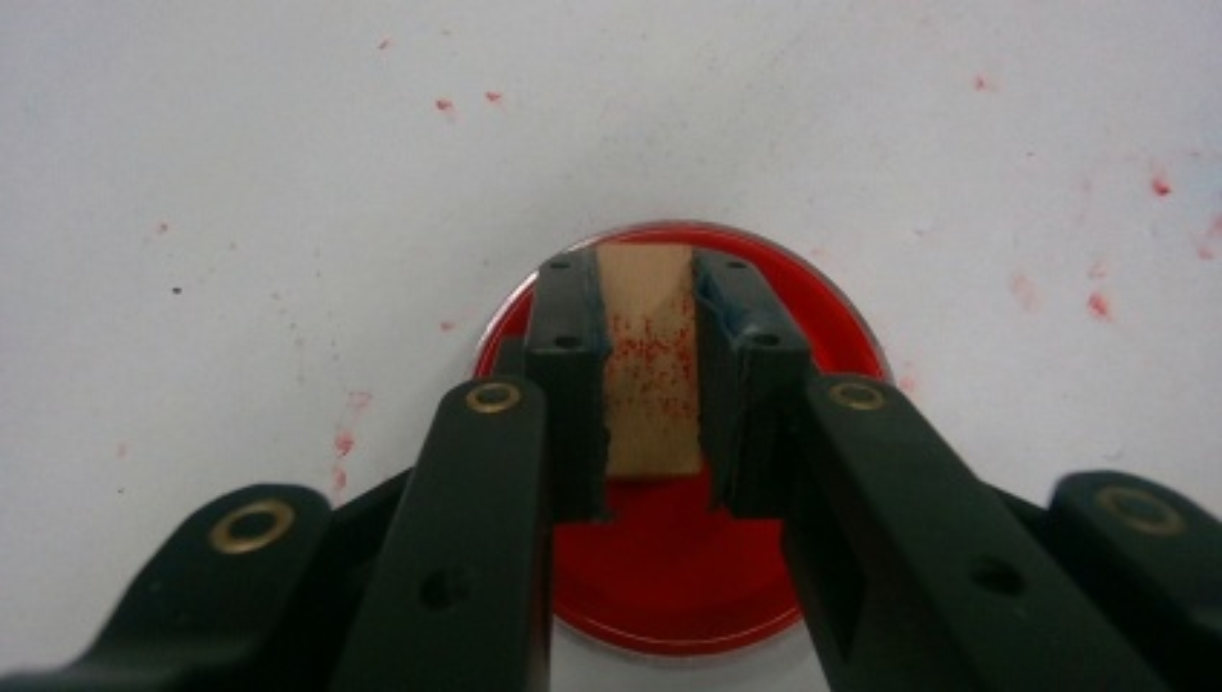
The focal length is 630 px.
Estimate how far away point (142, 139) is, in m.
0.15
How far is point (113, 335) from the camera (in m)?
0.14
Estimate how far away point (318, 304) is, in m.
0.14
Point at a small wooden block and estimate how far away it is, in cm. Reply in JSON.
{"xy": [667, 436], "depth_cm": 10.0}
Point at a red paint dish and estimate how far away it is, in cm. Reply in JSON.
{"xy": [672, 586], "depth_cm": 10.5}
